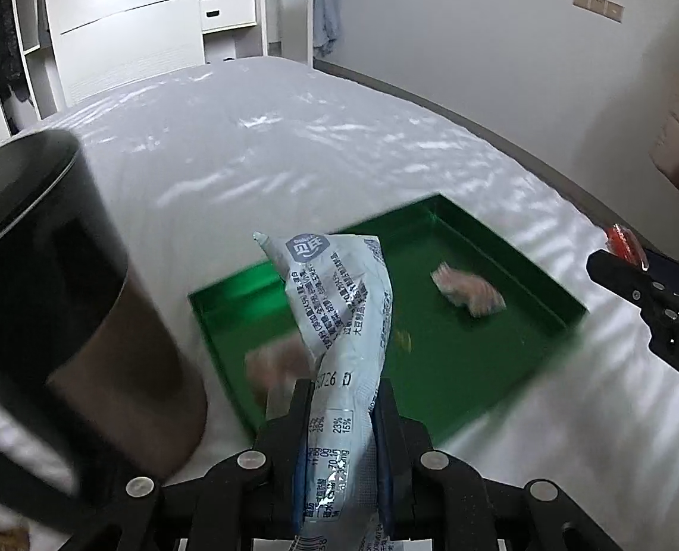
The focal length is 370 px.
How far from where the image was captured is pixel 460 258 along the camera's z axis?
14.96 inches

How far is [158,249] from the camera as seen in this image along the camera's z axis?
38.6 centimetres

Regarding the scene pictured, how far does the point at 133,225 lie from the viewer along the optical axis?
416 mm

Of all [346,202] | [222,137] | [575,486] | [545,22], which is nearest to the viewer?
[575,486]

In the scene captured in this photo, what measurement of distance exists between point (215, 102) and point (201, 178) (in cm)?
38.2

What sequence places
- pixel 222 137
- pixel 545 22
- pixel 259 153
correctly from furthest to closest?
pixel 545 22, pixel 222 137, pixel 259 153

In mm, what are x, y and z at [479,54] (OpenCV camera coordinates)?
(766, -1231, 1648)

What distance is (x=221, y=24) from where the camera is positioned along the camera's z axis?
159.2 cm

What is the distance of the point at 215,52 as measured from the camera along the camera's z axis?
1832 millimetres

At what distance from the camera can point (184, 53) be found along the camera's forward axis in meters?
1.564

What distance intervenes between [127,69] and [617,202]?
8.191 ft

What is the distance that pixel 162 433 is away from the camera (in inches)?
8.30

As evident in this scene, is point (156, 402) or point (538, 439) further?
point (538, 439)

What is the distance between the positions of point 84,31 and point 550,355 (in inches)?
83.30

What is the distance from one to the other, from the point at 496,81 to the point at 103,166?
1.896m

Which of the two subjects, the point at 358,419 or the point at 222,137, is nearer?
the point at 358,419

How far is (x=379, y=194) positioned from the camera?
462 millimetres

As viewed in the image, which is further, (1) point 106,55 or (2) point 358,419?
(1) point 106,55

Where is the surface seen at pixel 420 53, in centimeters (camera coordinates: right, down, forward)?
(51.9, -144.3, 201.3)

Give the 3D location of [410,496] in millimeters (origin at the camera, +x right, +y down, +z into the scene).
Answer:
(15, 46, 65)

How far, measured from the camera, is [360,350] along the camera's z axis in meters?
0.100

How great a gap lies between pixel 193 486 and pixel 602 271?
207 mm

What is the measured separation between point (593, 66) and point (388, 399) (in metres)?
1.808
